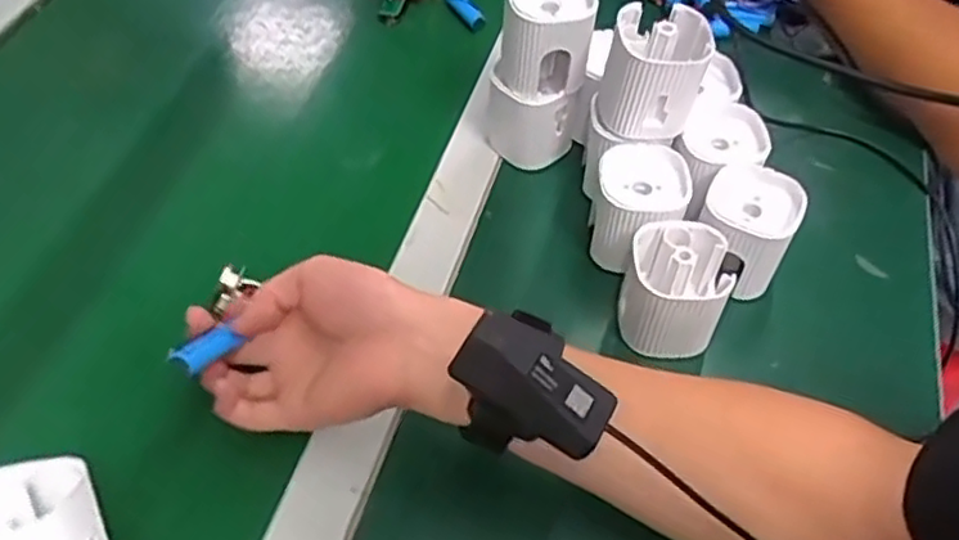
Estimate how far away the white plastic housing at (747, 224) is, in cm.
48.6
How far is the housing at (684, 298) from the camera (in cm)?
46.1
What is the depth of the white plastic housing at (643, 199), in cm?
49.5
